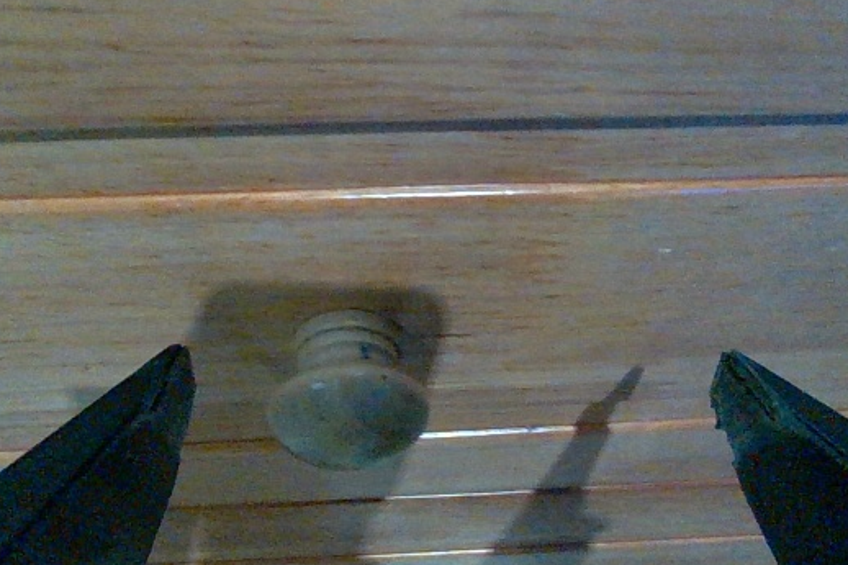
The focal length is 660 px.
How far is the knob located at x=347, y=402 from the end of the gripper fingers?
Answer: 1.7cm.
